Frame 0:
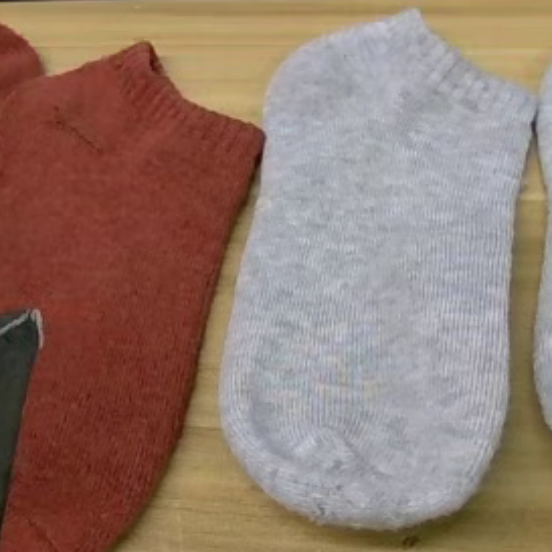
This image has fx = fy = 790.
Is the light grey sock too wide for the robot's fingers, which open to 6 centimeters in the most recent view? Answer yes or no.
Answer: Yes
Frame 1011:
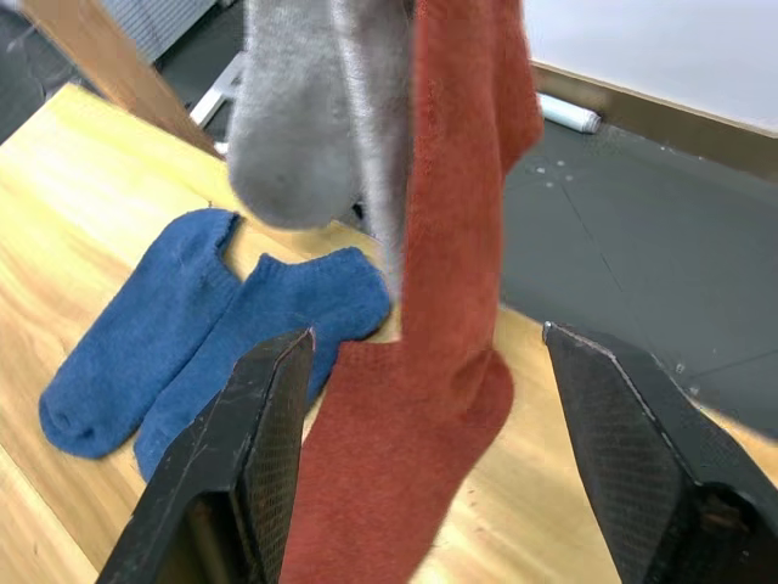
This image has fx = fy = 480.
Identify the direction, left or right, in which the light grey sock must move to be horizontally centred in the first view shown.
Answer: left
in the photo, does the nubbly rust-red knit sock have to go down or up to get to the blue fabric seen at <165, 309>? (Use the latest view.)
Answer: up
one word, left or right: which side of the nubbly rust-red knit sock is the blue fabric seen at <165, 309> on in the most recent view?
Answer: left
